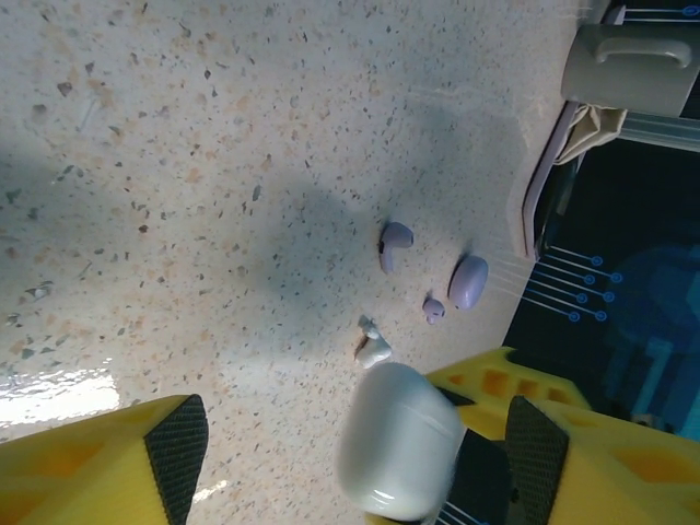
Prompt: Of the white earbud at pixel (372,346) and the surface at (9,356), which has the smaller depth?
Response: The surface at (9,356) is nearer.

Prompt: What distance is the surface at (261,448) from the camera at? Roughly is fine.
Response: Estimated at 20 centimeters.

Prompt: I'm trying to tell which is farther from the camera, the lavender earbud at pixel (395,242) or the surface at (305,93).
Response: The lavender earbud at pixel (395,242) is the more distant one.

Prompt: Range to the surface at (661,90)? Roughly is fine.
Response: Its depth is about 41 centimeters.

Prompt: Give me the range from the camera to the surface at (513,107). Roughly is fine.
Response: Estimated at 35 centimeters.

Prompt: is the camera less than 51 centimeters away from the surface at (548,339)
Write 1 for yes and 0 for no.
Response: 0

